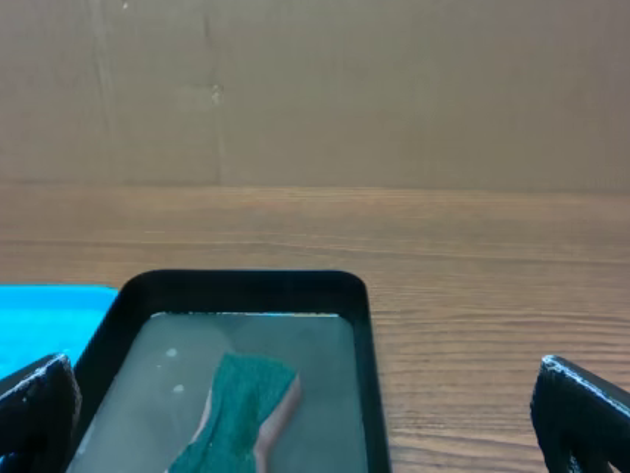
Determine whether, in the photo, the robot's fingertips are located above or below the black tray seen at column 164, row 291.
Below
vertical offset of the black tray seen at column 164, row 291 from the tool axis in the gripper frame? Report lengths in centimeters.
Down by 15.2 centimeters
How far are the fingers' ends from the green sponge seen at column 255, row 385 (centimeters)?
Around 20.7 centimeters
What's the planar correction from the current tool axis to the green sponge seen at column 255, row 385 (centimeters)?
Left by 2.9 centimeters and down by 14.6 centimeters
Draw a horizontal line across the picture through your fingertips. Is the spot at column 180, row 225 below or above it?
Above
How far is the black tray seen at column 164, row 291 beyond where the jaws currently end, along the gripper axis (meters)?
Around 0.251 meters
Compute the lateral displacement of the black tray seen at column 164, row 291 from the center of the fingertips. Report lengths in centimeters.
Left by 11.3 centimeters
